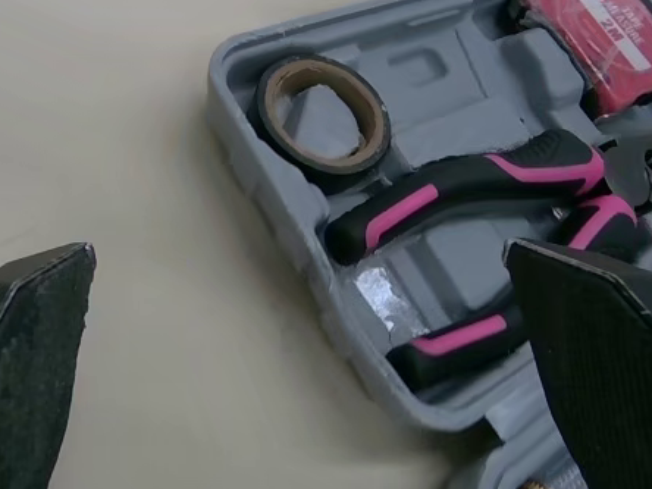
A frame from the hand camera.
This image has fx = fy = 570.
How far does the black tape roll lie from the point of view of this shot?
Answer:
17.8 cm.
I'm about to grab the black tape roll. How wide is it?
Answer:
4.4 cm.
